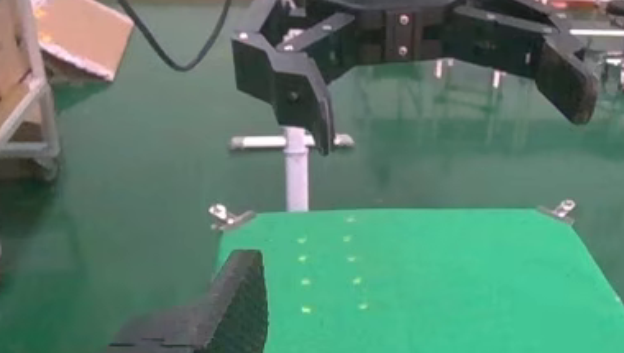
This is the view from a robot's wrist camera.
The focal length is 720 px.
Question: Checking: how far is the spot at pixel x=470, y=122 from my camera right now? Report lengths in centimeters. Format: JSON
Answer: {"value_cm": 340.9}

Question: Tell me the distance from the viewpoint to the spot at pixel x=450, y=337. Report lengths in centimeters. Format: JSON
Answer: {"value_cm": 95.9}

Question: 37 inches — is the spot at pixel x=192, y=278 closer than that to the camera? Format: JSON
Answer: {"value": false}

